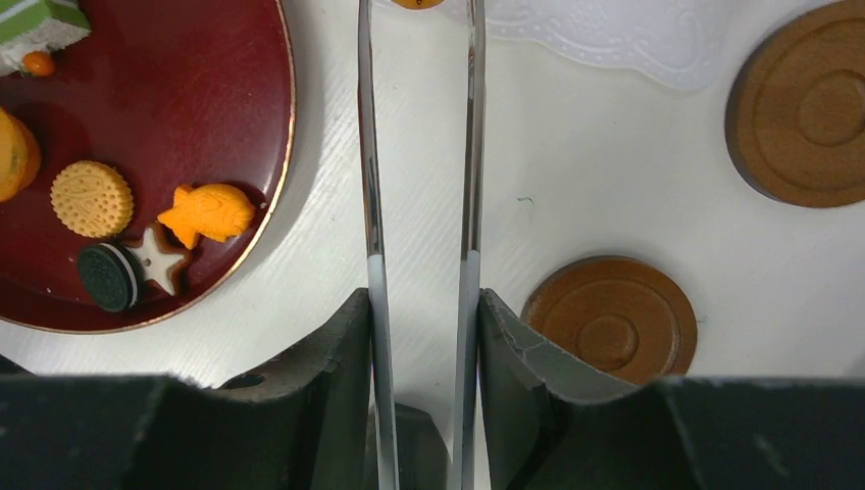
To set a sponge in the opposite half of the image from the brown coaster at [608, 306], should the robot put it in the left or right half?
left
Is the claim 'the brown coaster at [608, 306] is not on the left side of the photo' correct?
yes
